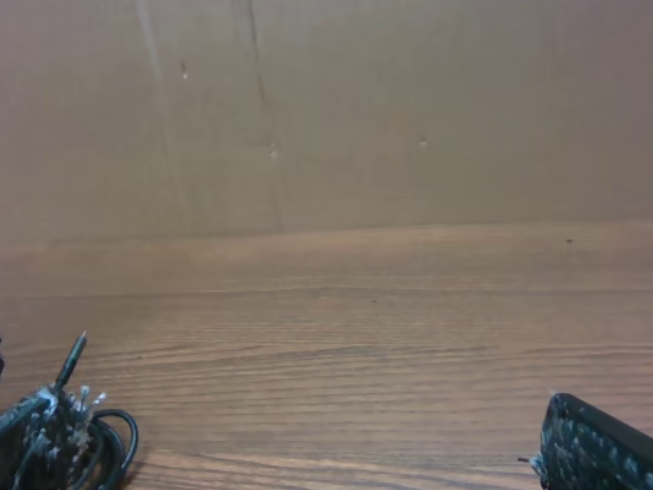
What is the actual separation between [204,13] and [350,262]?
1.130 feet

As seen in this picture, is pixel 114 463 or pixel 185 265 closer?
pixel 114 463

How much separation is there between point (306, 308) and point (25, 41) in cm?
50.9

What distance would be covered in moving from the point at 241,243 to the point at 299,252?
93mm

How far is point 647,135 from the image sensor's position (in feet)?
1.813

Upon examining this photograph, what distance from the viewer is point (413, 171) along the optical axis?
0.603 m

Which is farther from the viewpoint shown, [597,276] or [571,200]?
[571,200]

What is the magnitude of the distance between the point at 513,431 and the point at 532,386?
0.159ft

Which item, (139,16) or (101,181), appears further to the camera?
(101,181)

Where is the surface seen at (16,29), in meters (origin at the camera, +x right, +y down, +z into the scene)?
(-0.399, -0.277, 0.589)

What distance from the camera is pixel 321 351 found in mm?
409

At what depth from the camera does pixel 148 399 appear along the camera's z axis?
0.375 m

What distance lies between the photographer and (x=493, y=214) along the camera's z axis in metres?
0.614

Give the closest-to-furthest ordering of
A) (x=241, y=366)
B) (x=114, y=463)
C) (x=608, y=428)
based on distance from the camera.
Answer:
(x=608, y=428) → (x=114, y=463) → (x=241, y=366)

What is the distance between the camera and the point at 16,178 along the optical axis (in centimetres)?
67.7

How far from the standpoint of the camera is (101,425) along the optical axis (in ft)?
1.083

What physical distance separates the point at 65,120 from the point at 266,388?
49.3cm

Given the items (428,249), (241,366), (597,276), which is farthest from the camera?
(428,249)

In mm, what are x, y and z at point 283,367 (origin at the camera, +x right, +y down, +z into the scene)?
(-36, 104, 396)

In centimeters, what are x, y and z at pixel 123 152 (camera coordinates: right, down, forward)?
(-28.1, -12.8, 64.0)

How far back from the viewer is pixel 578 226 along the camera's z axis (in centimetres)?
57.9

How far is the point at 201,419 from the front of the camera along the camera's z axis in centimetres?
35.0

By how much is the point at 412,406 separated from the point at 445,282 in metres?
0.180
